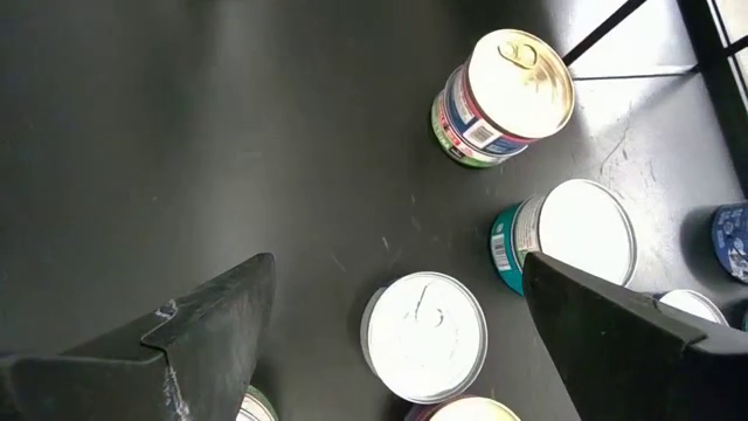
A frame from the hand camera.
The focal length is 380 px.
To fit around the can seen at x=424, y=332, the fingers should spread 0.088 m.
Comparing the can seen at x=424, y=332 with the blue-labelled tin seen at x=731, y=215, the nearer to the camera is the can.
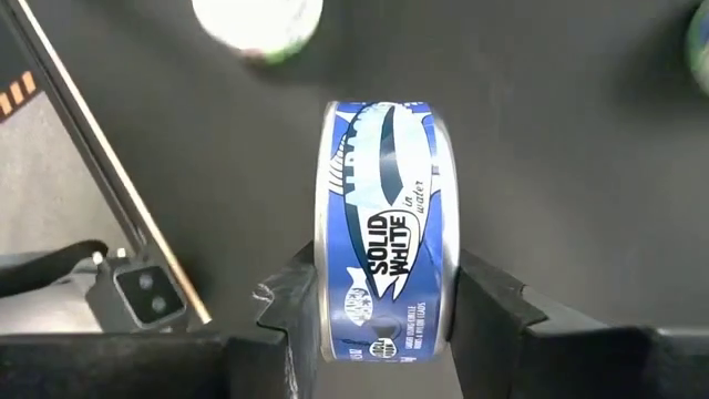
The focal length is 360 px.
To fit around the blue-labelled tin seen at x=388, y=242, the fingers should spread 0.033 m.
